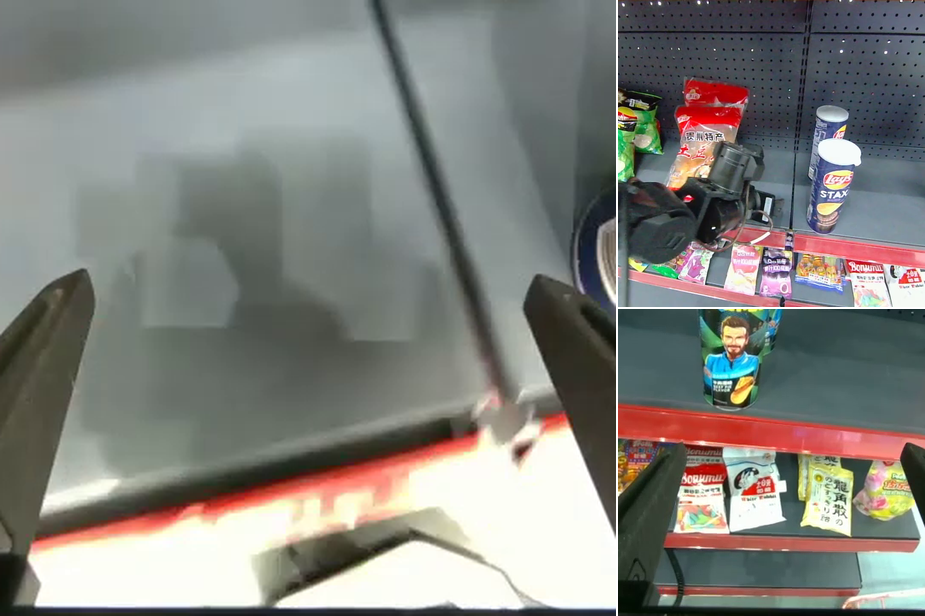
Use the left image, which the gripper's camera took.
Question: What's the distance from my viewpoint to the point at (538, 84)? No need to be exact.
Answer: 20 centimetres.

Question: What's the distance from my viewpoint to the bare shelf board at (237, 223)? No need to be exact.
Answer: 18 centimetres.

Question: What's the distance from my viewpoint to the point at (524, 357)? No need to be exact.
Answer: 17 centimetres.

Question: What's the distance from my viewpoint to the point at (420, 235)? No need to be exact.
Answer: 18 centimetres.

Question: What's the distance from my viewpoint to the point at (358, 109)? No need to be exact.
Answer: 19 centimetres.

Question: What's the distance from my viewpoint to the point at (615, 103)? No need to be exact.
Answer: 20 centimetres.

